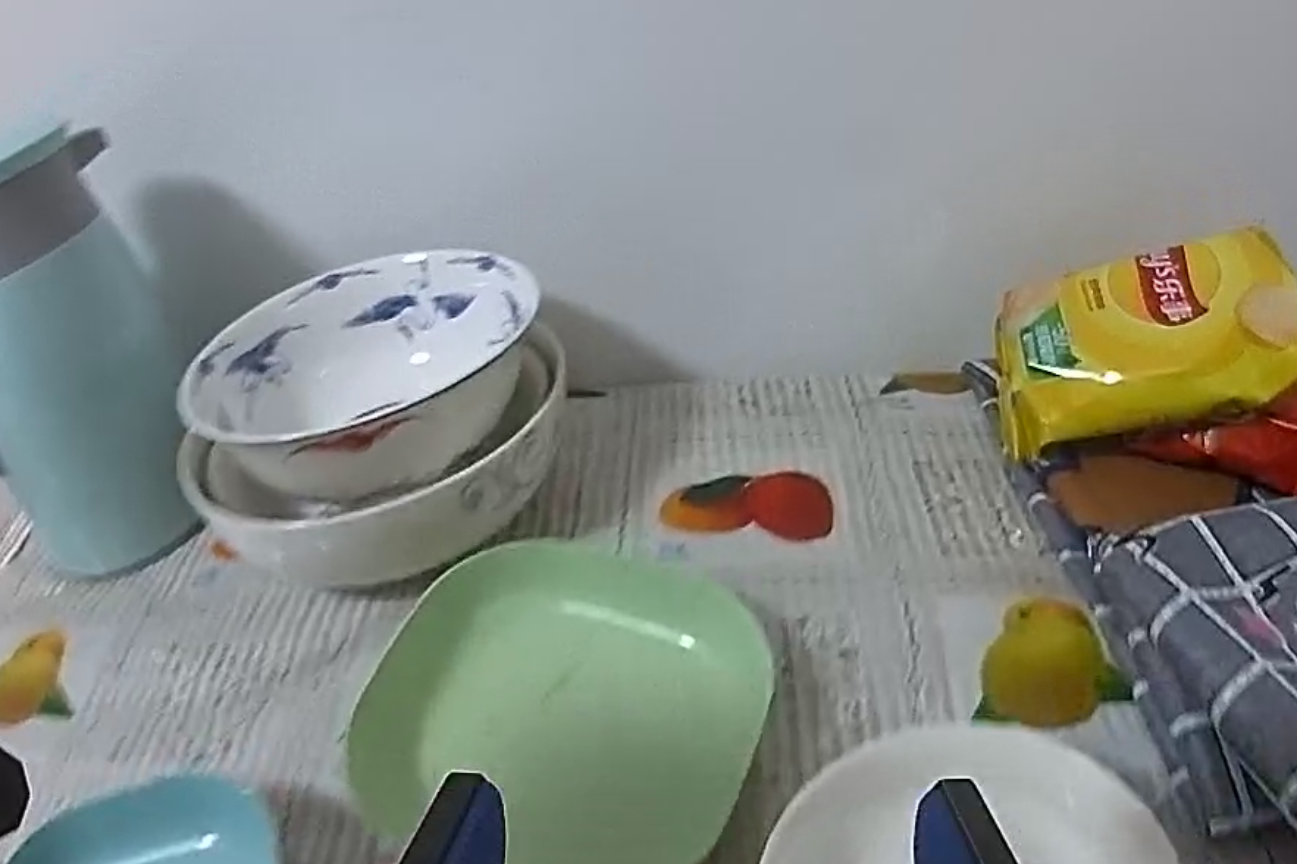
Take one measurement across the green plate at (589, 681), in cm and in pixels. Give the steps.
Physical size ~ 14.3 cm
Edges: (389, 649), (740, 789)
Apparent size = sqrt((740 - 389)**2 + (789 - 649)**2) = 378 px
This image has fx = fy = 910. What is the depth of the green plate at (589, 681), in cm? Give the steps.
Distance from the camera = focal length * physical size / apparent size = 910 * 14.3 / 378 = 34.4 cm
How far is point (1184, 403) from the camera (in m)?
0.388
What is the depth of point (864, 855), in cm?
26.5
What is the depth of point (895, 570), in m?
0.400
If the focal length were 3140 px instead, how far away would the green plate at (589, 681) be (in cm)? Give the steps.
Distance from the camera = focal length * physical size / apparent size = 3140 * 14.3 / 378 = 118.8 cm
